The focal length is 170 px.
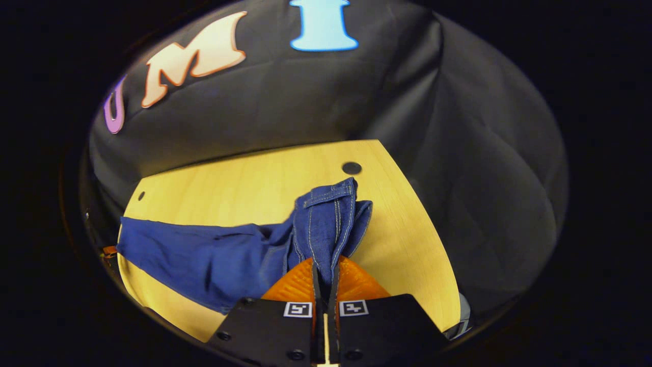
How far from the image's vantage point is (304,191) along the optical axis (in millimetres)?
290

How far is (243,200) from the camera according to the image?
27.8 centimetres

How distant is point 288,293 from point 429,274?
0.21m

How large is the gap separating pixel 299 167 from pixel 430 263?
32.1 centimetres

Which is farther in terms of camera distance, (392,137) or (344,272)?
(392,137)

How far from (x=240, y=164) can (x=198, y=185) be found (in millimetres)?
127

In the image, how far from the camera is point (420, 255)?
19.4cm

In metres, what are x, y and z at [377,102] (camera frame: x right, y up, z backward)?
(0.138, 0.265, -0.372)

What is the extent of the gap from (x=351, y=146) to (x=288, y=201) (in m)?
0.23

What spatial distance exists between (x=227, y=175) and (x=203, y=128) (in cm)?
14.9

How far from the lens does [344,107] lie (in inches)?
13.82

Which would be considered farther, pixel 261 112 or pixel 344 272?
pixel 261 112

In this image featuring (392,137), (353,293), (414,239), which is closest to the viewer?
(353,293)

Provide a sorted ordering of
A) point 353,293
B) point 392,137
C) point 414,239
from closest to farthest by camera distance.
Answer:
point 353,293, point 414,239, point 392,137

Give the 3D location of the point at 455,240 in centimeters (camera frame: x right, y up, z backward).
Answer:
(39.3, -18.3, -35.4)

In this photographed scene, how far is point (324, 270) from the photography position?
10.9 cm

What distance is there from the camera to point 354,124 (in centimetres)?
40.2

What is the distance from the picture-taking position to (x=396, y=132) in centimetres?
45.4

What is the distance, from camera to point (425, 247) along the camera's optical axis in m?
0.20

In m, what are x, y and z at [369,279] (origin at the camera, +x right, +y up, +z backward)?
(0.029, -0.071, -0.092)

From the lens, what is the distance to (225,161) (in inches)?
14.52

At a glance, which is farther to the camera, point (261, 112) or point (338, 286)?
point (261, 112)

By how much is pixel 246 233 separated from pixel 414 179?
53.7 centimetres
